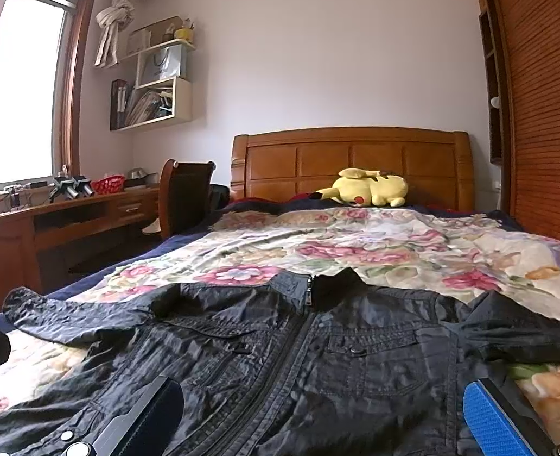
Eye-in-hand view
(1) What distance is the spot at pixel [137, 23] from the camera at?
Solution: roughly 210.3 centimeters
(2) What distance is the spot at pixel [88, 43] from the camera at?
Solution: roughly 169.8 centimeters
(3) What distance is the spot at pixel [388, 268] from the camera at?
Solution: roughly 74.1 centimeters
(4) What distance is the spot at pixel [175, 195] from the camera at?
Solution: roughly 140.4 centimeters
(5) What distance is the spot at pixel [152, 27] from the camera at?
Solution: roughly 203.8 centimeters
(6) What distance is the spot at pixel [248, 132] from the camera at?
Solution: roughly 207.6 centimeters
